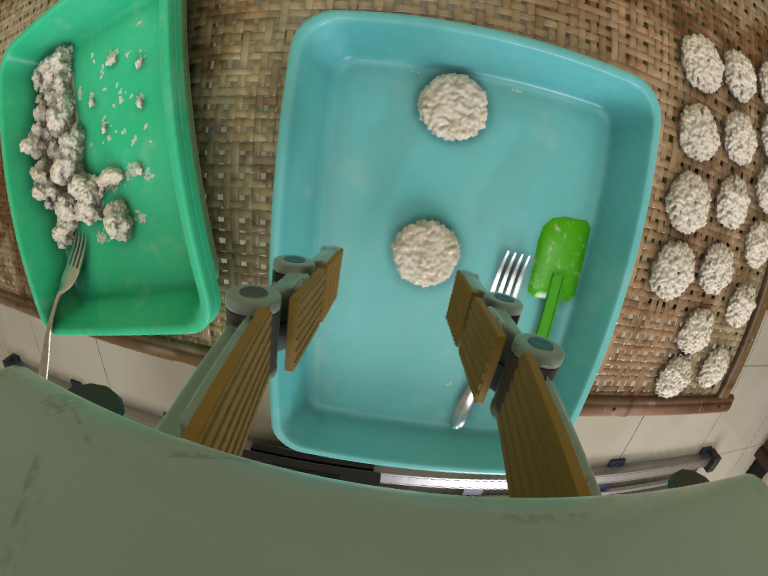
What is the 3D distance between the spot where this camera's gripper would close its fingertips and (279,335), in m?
0.075

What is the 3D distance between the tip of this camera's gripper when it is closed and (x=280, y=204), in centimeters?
10.9

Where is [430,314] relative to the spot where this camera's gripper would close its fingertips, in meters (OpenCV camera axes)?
(0.033, 0.018, 0.105)

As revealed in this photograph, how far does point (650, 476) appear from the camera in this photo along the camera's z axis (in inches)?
33.18

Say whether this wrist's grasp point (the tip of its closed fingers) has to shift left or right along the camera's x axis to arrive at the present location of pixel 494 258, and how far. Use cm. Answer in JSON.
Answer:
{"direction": "right", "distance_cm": 8.3}

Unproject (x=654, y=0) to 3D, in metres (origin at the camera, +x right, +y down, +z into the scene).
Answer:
(0.248, -0.263, 0.191)

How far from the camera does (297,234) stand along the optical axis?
10.54 inches

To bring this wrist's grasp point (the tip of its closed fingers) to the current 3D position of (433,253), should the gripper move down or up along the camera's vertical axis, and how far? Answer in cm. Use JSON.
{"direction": "up", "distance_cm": 3.1}

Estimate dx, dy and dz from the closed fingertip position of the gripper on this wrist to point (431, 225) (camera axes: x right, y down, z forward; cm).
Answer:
(3.0, -5.2, 7.1)

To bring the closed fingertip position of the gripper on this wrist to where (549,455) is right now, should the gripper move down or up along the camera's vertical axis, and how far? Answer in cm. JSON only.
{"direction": "down", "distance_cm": 3.7}

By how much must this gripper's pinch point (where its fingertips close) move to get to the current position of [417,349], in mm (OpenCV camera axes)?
(23, 49, 117)

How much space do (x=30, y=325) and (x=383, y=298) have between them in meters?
1.387

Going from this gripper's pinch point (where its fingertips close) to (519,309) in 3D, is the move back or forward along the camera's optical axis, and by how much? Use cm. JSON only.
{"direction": "back", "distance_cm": 3.3}

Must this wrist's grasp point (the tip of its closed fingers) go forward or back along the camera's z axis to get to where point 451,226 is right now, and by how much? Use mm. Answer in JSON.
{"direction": "forward", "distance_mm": 80}

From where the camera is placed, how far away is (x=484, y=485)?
0.856 meters

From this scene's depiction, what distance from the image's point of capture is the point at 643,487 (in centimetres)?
88.1

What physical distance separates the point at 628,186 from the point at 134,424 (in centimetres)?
31.2

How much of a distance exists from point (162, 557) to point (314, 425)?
0.339 metres

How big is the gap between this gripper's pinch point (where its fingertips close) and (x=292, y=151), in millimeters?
127

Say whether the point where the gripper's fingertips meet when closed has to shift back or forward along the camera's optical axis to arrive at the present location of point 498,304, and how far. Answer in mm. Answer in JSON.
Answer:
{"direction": "back", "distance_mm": 33}
